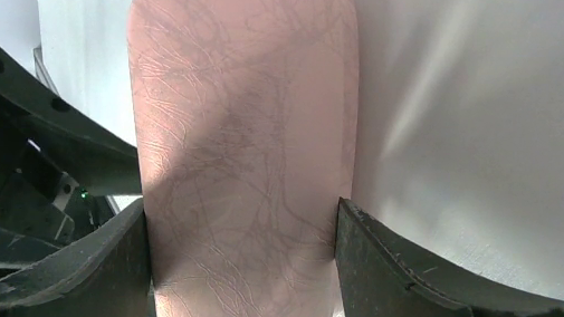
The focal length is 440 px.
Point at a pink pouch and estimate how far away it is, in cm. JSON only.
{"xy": [242, 32], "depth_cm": 10.9}
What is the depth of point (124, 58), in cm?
36.1
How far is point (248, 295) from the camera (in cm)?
14.0
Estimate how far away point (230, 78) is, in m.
0.11
